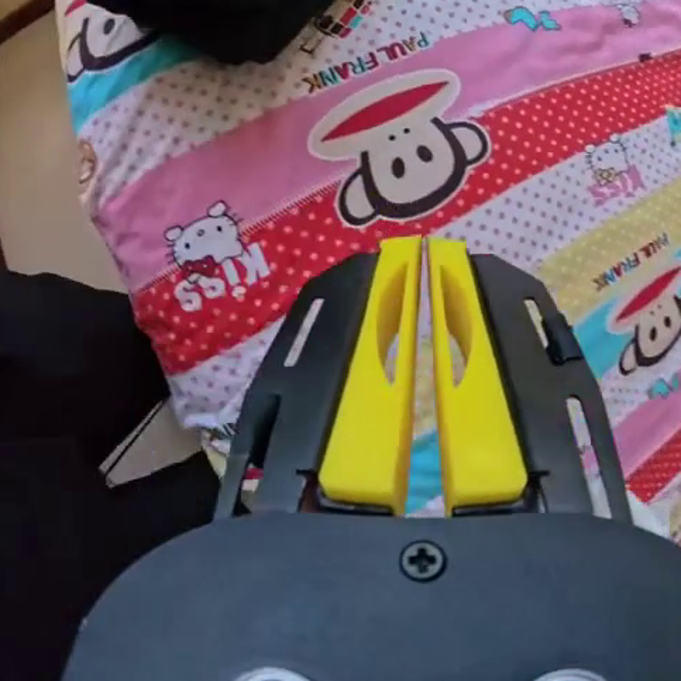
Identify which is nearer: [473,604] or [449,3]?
[473,604]

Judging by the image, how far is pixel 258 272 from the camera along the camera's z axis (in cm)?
39.8

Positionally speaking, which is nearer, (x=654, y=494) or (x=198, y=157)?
(x=198, y=157)

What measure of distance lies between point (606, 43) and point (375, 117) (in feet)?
1.234

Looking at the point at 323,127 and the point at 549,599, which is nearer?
the point at 549,599

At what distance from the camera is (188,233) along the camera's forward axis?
388 millimetres

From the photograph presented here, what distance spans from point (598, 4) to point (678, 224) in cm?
36.0

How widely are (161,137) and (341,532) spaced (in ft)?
1.403

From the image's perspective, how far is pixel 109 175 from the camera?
1.226 feet

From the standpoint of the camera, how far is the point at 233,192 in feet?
1.245

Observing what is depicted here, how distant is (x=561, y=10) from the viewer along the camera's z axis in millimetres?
347

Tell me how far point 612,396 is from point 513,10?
1.796ft

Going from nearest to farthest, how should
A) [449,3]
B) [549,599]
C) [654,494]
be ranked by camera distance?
[549,599], [449,3], [654,494]

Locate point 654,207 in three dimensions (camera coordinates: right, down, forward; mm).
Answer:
(437, -170, 415)

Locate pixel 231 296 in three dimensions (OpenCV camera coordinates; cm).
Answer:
(-11.2, -4.1, 40.3)

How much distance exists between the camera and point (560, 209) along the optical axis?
40.6 centimetres

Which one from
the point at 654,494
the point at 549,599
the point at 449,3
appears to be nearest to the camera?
the point at 549,599

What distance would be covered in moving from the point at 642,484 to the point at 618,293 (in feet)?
1.107

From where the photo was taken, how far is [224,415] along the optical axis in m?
0.439

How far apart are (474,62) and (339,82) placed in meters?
0.165

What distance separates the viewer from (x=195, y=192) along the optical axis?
377 millimetres

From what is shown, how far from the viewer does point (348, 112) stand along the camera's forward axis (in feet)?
1.211

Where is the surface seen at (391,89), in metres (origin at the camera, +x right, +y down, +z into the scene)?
(0.046, -0.267, 0.366)
